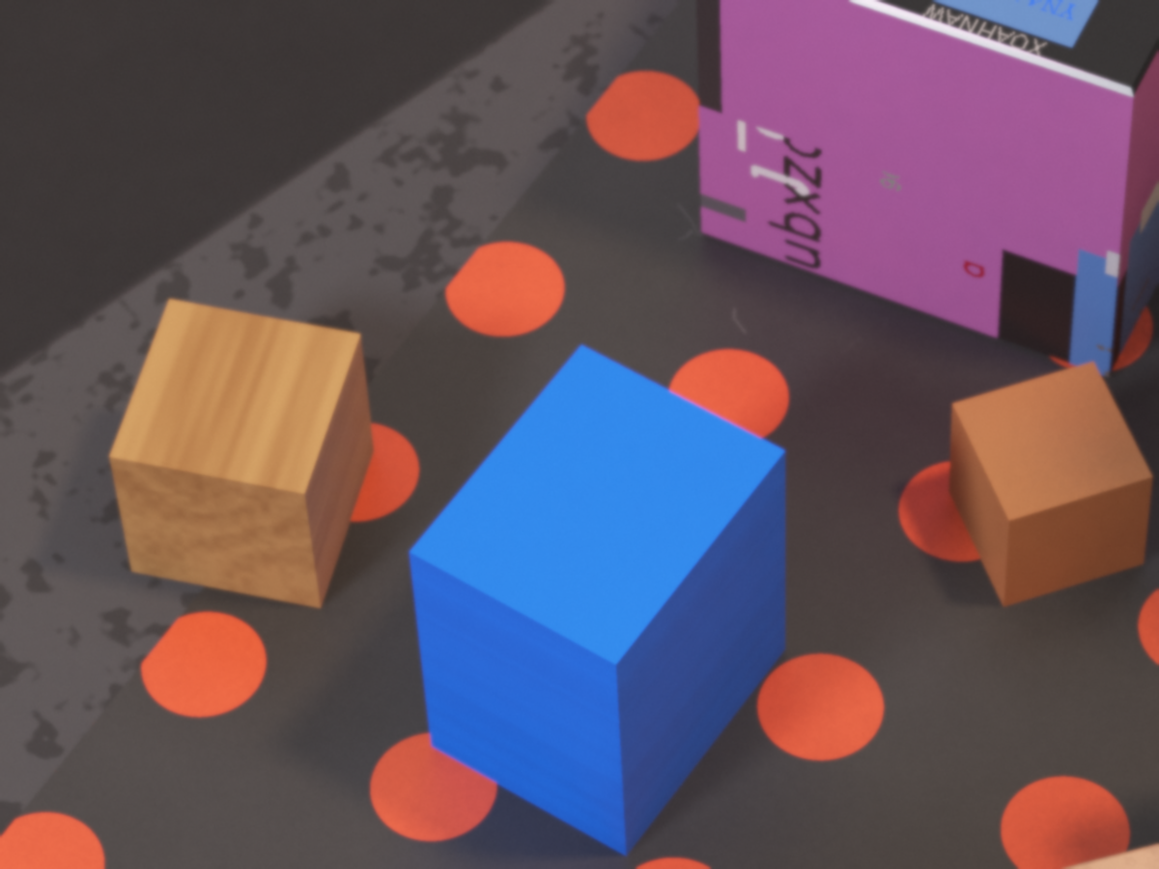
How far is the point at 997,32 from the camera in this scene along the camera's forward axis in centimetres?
72.9

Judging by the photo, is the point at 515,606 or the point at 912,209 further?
the point at 912,209

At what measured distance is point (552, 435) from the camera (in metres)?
0.71

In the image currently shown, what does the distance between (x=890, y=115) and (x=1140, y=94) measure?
1.75 inches

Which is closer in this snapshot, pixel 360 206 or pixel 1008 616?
pixel 1008 616

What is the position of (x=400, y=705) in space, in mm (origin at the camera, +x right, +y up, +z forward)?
(-28, -42, 748)

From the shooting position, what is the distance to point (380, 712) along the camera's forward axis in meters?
0.75

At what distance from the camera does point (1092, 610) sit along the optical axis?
0.75 meters

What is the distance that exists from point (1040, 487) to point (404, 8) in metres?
1.21

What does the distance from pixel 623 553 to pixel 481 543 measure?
0.02 meters

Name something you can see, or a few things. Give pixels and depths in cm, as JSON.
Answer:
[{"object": "block", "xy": [602, 598], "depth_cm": 69.5}]

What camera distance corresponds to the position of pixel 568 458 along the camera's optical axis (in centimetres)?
71.0

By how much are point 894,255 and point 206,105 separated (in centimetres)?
113.8

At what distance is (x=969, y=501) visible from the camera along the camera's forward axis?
0.76 m

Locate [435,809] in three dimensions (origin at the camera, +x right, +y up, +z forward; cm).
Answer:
(-2.2, -5.7, 73.7)

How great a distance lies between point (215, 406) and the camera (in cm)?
74.4

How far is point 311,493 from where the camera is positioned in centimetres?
73.8
